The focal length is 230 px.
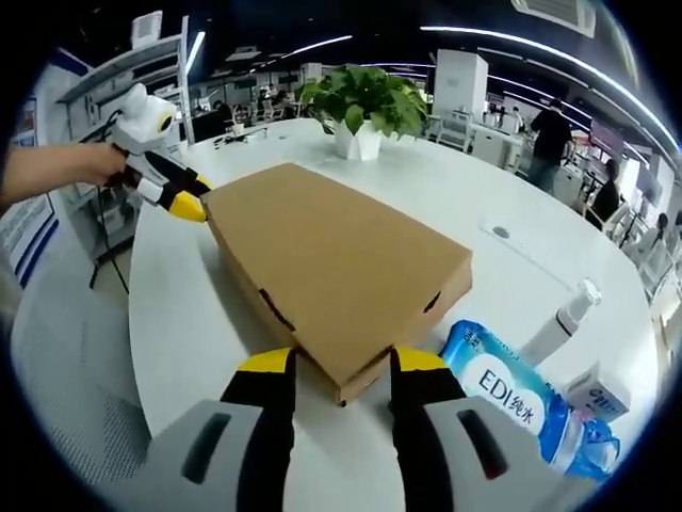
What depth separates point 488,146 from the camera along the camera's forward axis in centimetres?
218.1

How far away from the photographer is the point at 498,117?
351.2 centimetres

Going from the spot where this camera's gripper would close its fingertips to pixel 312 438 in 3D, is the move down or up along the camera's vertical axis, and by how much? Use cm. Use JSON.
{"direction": "down", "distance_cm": 9.5}

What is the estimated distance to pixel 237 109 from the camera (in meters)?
4.881

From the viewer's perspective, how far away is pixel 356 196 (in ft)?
0.743

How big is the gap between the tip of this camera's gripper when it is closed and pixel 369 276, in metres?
0.043

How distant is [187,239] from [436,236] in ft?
1.275

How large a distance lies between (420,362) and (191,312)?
257 millimetres

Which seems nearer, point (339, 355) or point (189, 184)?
point (339, 355)

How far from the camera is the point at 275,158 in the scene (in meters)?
0.664

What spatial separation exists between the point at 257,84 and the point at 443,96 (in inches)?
200.48

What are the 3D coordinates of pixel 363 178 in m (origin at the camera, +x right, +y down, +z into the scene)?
(0.053, -0.175, 0.516)

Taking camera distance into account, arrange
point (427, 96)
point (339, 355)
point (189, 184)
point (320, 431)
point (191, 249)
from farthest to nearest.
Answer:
point (427, 96) → point (191, 249) → point (189, 184) → point (320, 431) → point (339, 355)

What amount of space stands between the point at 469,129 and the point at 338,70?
2.792m

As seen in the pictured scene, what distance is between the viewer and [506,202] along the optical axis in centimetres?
47.3

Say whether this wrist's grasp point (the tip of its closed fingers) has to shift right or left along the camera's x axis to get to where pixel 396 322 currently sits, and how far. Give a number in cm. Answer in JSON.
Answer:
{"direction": "right", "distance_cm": 1.9}

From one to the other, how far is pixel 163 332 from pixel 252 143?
36.73 inches

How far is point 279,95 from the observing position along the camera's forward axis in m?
4.749

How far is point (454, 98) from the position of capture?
12.413 ft

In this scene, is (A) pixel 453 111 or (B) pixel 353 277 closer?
(B) pixel 353 277

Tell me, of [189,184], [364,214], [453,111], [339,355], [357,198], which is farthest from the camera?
[453,111]

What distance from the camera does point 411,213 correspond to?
0.394m

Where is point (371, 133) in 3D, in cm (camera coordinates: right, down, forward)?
(8.4, -33.5, 57.4)

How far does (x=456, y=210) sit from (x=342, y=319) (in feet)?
1.287

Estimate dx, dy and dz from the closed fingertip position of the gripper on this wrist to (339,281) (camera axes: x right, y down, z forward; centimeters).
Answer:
(-1.3, -3.7, 1.4)

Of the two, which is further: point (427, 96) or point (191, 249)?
point (427, 96)

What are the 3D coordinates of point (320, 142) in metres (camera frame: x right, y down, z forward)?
(-0.087, -0.440, 0.826)
